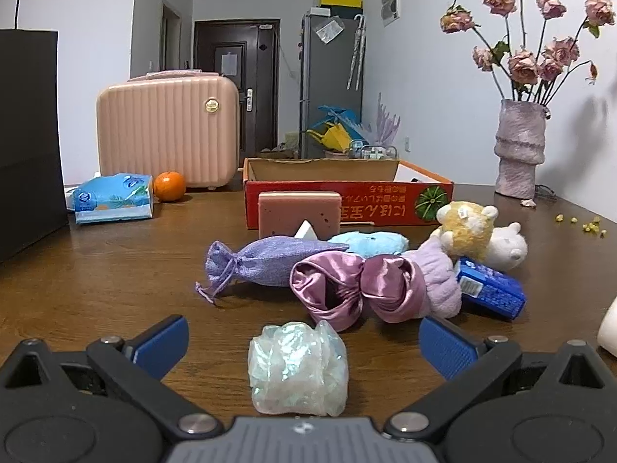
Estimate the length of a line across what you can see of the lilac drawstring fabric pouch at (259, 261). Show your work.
Actual span ≈ 12.7 cm
Edge pixels: (206, 273), (341, 243)
Apparent span = √((341 - 206)² + (273 - 243)²) = 138 px
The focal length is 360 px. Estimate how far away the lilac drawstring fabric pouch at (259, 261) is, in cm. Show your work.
Distance = focal length × actual span / apparent span = 360 × 12.7 / 138 = 33.1 cm
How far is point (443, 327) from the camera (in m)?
0.122
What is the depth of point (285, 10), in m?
4.234
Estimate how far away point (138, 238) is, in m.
0.471
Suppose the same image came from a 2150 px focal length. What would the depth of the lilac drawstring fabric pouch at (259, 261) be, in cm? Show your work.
Distance = focal length × actual span / apparent span = 2150 × 12.7 / 138 = 197.9 cm
